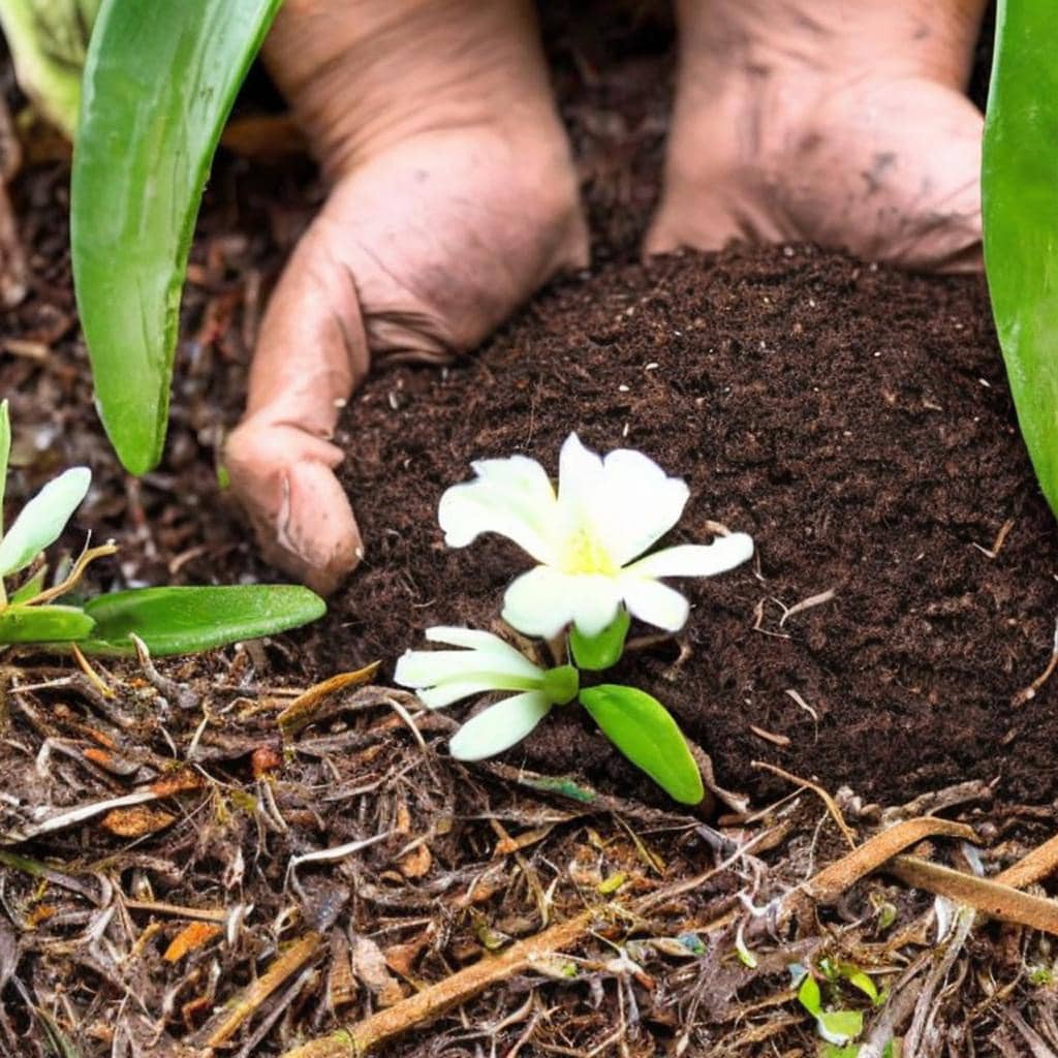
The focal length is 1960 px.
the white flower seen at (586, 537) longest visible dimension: 7 centimeters
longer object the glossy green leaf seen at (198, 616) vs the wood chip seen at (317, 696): The glossy green leaf
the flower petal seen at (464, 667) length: 3 centimeters
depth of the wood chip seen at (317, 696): 49 centimeters
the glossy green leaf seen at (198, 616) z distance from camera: 49 centimeters
